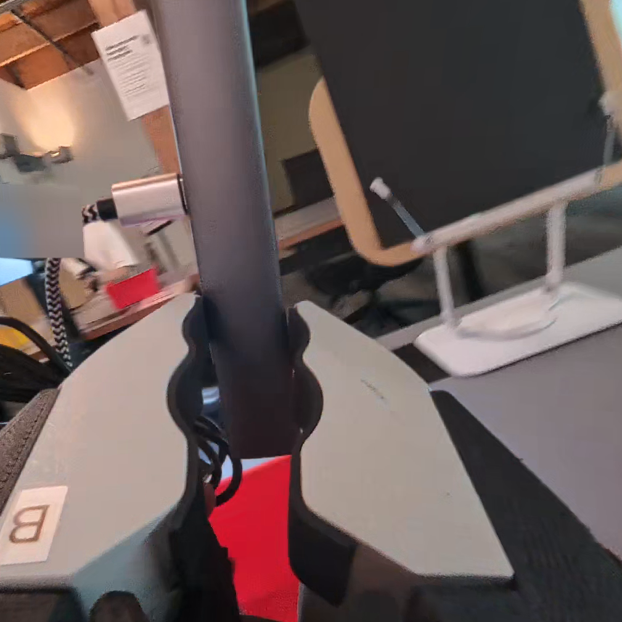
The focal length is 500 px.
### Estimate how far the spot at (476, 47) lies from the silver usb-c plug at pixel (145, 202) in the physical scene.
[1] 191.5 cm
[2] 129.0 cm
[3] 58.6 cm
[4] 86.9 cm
3

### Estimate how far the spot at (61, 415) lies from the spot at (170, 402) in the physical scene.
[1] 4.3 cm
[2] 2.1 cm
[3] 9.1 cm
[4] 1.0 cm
2

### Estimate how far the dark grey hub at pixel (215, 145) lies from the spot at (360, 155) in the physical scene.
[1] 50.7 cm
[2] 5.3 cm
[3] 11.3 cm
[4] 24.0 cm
1

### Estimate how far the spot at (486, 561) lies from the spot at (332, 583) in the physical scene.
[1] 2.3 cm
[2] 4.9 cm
1

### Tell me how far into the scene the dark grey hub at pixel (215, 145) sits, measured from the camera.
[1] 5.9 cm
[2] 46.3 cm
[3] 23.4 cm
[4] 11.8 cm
4

